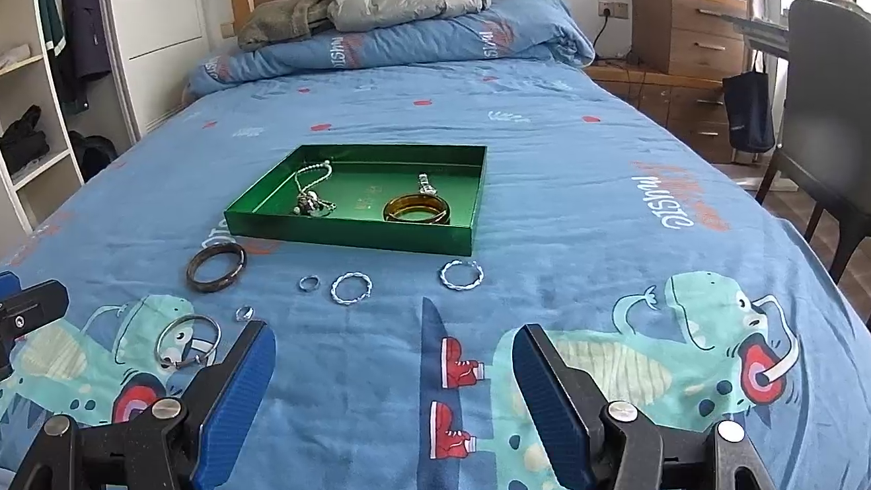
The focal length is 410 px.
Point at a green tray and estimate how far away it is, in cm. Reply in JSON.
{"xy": [371, 176], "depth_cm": 59.2}
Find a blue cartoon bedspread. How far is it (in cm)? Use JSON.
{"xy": [393, 489], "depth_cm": 21.8}
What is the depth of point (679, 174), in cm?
52.3
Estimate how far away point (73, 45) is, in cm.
107.3
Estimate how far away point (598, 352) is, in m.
0.28
